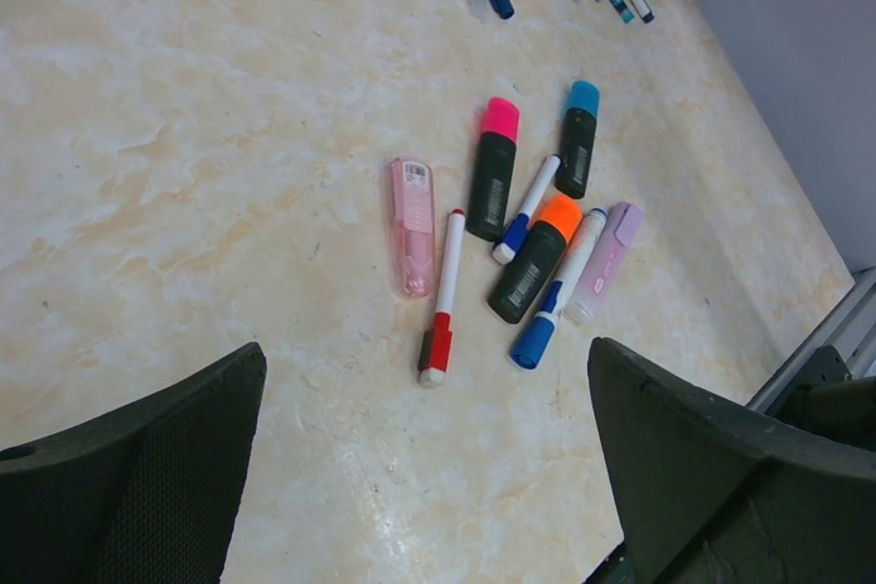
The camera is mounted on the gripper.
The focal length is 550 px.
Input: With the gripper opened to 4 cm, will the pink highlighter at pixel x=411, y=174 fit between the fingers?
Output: Yes
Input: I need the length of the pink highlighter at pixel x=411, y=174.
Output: Around 8.3 cm
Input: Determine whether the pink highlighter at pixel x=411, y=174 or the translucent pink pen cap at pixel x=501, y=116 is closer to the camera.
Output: The pink highlighter
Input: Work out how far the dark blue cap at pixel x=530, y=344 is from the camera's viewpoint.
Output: Around 32.5 cm
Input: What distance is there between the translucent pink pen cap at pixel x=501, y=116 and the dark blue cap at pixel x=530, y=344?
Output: Around 15.8 cm
